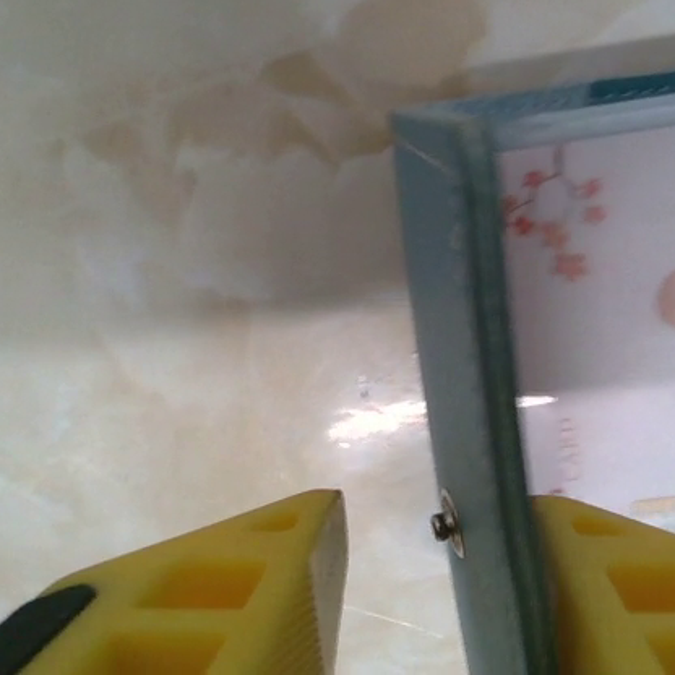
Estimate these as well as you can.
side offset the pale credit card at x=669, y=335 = 4.1 centimeters right
